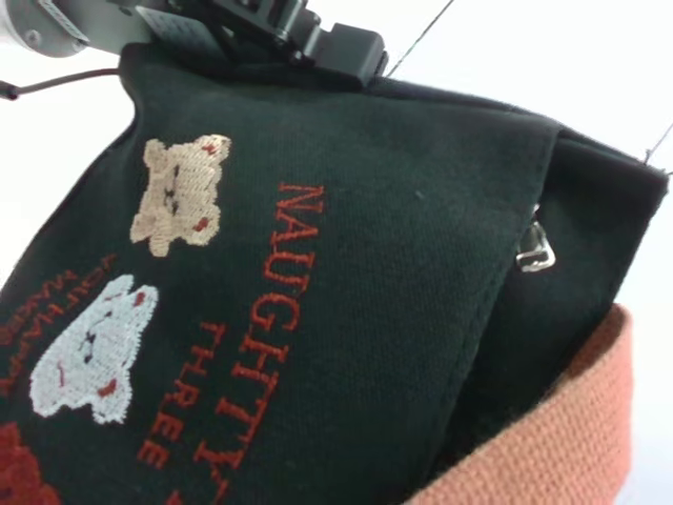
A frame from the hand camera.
The camera depth at the point at (19, 117) is 64.5 cm.
Relative to the camera, the point at (535, 31) sits at a depth of 76.2 cm.
From the point at (106, 121) to the point at (19, 117) it is 8.3 cm.
